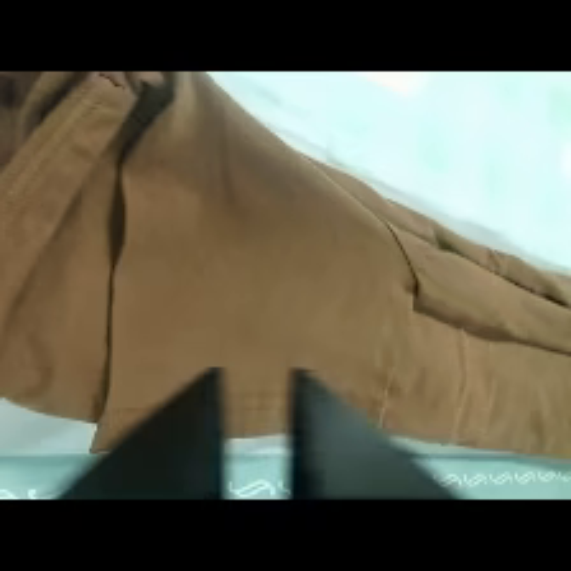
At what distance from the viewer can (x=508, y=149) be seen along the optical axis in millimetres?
480

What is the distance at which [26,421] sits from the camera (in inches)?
10.41

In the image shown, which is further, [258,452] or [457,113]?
[457,113]

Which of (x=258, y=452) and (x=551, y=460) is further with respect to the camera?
(x=551, y=460)

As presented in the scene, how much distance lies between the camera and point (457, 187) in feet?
1.45

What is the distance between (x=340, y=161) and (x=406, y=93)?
8.0cm

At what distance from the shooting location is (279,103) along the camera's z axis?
0.35 meters

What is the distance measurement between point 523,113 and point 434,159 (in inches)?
4.74

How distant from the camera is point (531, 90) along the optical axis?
1.630 feet

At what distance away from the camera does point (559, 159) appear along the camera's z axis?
0.52 metres

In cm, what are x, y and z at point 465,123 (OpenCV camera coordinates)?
(14.5, -12.6, 44.7)

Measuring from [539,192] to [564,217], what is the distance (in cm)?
4.5

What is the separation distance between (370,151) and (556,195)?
0.735 ft

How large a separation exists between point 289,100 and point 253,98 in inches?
0.99

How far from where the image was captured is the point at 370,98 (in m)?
0.39

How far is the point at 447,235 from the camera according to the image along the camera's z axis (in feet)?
1.41

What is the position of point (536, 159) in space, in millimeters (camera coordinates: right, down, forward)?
(222, -112, 503)

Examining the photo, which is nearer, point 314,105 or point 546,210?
point 314,105

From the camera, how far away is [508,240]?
0.48 metres

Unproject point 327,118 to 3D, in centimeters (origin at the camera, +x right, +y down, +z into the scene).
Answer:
(3.7, -10.7, 36.8)

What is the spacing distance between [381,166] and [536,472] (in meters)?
0.29
